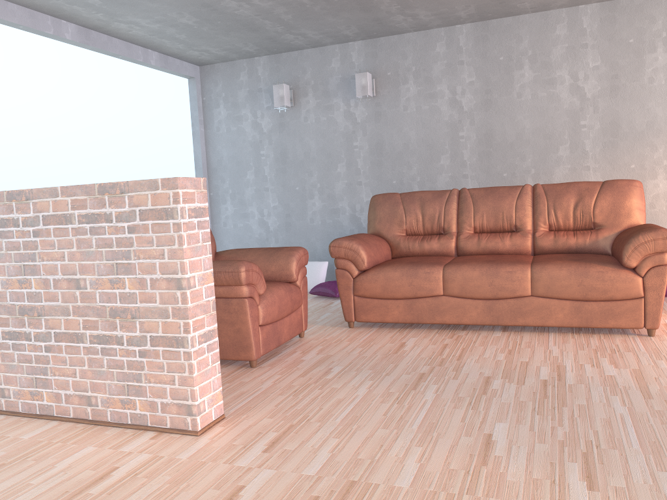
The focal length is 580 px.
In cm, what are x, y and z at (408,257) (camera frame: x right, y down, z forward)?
(58, 6, 446)

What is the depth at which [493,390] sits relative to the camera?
8.89ft

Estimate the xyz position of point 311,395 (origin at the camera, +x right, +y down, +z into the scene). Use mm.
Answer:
(-105, 701, 2780)

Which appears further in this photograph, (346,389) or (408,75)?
(408,75)

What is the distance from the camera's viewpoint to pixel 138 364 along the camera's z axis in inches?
96.2

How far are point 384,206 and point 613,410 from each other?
2672mm

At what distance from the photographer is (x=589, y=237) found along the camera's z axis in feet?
13.4

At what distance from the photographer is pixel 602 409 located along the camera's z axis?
2400 millimetres

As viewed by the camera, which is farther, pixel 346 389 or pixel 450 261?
pixel 450 261

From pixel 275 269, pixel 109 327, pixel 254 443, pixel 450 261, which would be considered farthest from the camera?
pixel 450 261

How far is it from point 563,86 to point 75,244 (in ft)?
14.1

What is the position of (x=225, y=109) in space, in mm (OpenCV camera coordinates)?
(-1173, -1534, 6284)

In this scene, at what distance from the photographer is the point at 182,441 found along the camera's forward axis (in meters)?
2.32

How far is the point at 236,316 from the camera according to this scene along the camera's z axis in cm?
323

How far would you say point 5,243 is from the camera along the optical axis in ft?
8.67

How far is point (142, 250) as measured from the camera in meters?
2.37

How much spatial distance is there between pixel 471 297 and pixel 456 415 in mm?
1489

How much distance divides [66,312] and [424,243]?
2720mm

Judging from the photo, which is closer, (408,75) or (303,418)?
(303,418)

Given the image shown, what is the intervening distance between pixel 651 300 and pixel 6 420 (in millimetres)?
3528

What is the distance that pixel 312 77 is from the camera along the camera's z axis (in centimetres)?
590

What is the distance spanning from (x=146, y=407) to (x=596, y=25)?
4.70 m

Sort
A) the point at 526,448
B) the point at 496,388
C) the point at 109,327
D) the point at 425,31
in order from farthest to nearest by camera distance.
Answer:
1. the point at 425,31
2. the point at 496,388
3. the point at 109,327
4. the point at 526,448
